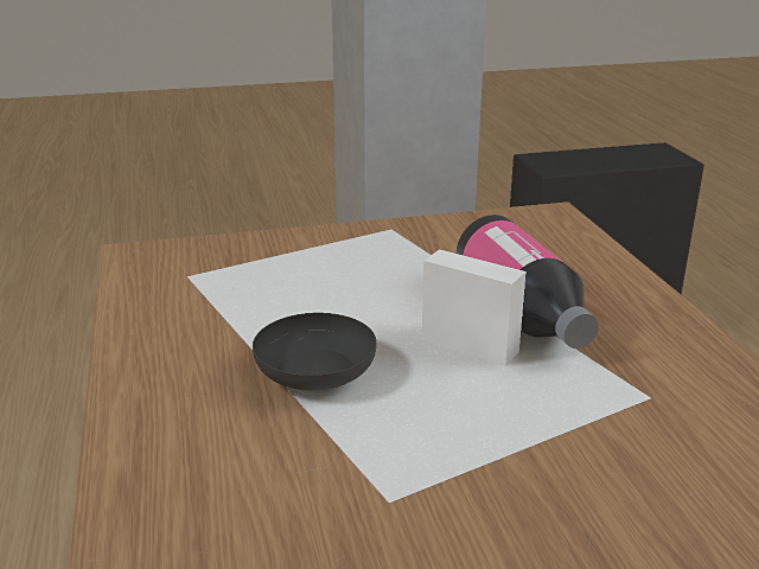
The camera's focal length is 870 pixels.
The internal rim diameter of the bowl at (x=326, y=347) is 0.09 meters.
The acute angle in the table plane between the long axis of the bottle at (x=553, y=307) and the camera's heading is 19 deg.
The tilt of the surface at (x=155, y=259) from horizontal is 0 deg.
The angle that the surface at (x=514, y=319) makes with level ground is 90 deg.
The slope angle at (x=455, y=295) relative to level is 90 deg.
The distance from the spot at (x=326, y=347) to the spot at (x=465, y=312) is 0.11 meters.
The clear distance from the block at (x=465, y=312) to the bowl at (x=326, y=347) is 0.05 meters.
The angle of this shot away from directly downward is 63 deg.
